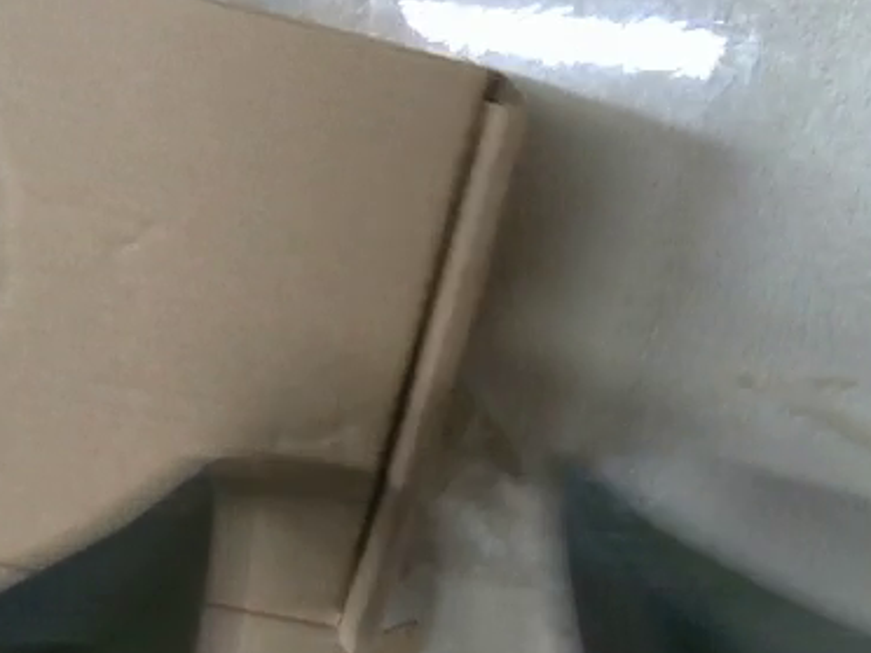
To reach the box seen at x=134, y=232, the hand has to go left.
Counting only the direction the gripper points, the box seen at x=134, y=232 is ahead of the jaw tips by 0.7 inches.
